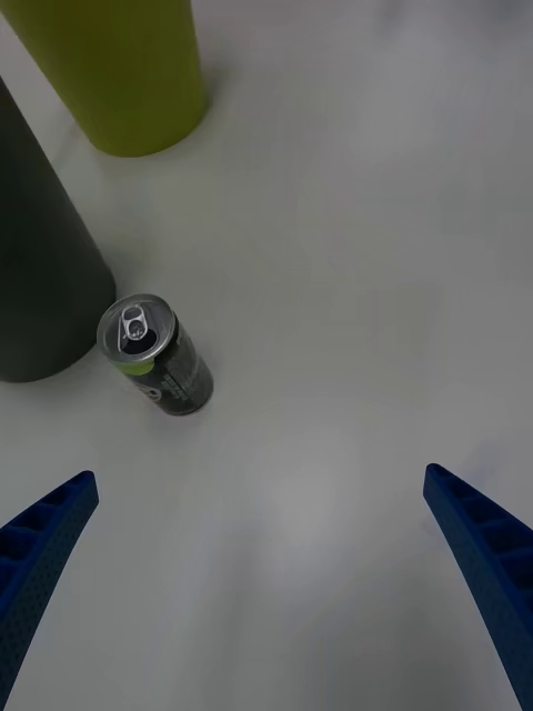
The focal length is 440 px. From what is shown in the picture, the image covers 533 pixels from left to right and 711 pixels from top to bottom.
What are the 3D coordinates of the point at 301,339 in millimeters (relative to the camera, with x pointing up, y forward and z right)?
(16, 375, 31)

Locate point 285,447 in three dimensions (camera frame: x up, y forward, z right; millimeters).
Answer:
(-69, 337, 16)

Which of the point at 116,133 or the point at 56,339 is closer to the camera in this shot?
the point at 56,339

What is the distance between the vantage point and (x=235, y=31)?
593 mm

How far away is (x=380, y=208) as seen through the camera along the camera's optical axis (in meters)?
0.426

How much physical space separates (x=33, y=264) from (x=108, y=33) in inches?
9.42

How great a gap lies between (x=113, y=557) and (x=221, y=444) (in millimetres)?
113

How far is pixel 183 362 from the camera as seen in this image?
0.298 m

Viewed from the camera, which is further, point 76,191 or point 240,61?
point 240,61

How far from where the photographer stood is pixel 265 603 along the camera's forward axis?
0.294m

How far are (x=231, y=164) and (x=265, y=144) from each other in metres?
0.046

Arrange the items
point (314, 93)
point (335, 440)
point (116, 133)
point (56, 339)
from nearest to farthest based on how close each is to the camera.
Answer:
point (335, 440), point (56, 339), point (116, 133), point (314, 93)

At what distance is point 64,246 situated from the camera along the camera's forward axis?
32.3 cm

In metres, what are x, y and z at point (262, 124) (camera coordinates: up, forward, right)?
(0.269, 0.501, -0.003)

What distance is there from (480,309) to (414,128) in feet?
0.759

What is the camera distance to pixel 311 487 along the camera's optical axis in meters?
0.322

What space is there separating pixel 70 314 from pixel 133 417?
0.323 ft

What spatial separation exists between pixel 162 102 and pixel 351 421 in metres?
0.383

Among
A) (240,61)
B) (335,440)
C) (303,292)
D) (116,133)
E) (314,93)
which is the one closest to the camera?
(335,440)

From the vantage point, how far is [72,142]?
535mm

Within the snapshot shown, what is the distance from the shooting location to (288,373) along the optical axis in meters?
0.363

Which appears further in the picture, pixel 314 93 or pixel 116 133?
pixel 314 93

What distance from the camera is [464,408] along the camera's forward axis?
332mm
